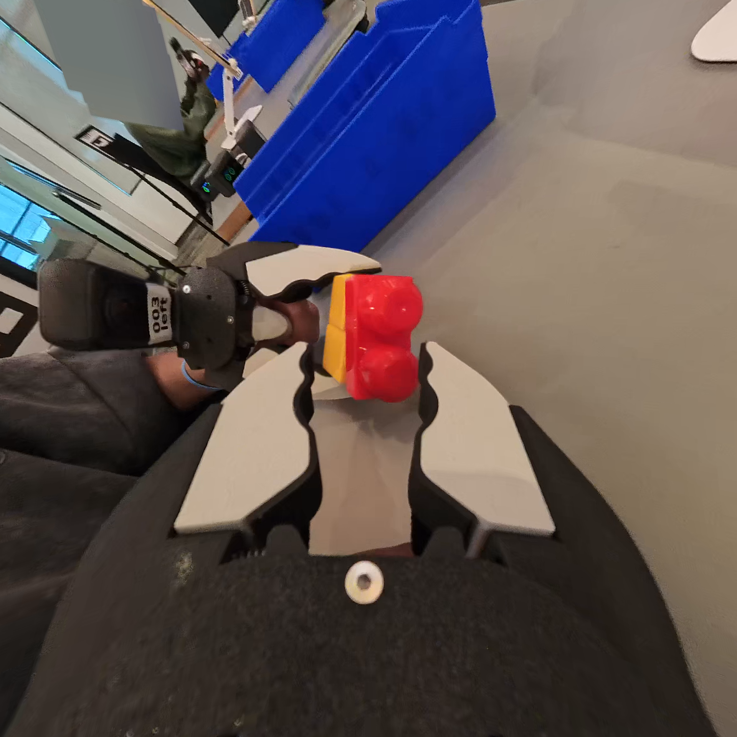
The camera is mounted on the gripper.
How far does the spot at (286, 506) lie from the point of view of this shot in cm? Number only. 6.7
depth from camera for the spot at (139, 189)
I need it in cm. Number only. 389.2
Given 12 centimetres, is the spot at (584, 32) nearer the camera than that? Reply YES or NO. NO
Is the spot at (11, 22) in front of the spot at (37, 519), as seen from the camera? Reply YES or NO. NO
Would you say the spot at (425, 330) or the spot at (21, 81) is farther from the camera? spot at (21, 81)
